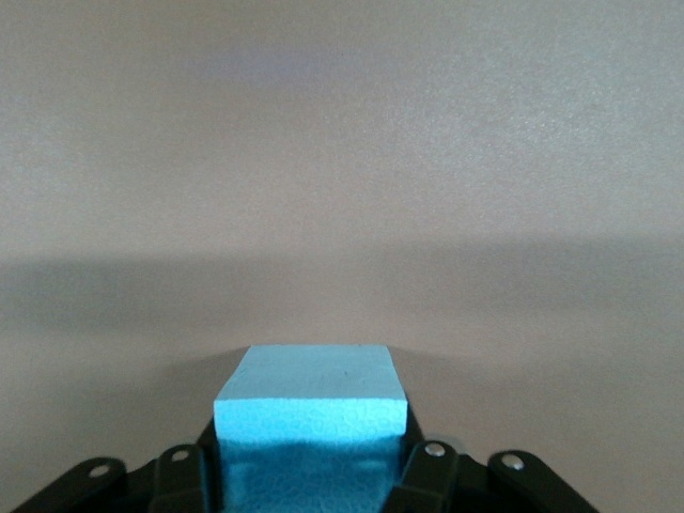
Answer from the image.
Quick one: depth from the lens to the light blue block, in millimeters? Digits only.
123

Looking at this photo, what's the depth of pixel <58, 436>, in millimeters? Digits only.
183

